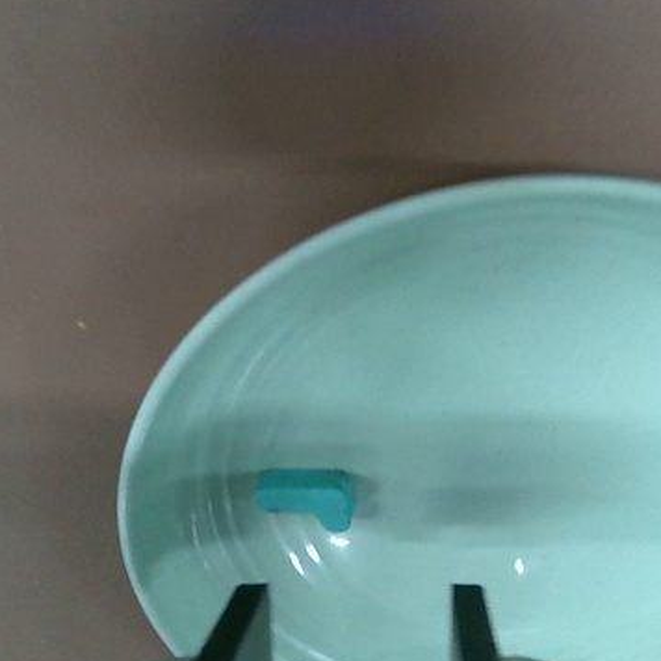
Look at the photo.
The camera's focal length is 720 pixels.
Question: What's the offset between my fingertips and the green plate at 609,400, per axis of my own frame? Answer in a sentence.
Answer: In the end effector's own frame, reaching the green plate at 609,400 takes a move of 6.3 cm to the right, 4.8 cm up and 2.3 cm forward.

